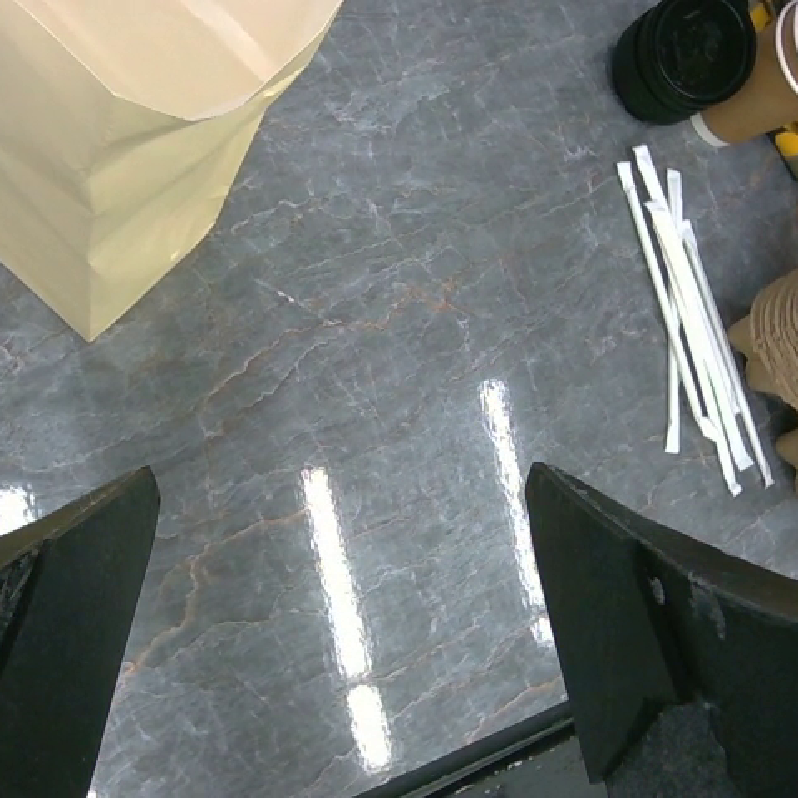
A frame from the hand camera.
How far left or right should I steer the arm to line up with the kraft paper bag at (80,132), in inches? Measured sideways from the fingers, the position of the kraft paper bag at (80,132) is 2.2 in left.
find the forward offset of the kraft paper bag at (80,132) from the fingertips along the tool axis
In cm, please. The fingertips would draw even with the kraft paper bag at (80,132) after a forward move of 5.3 cm.
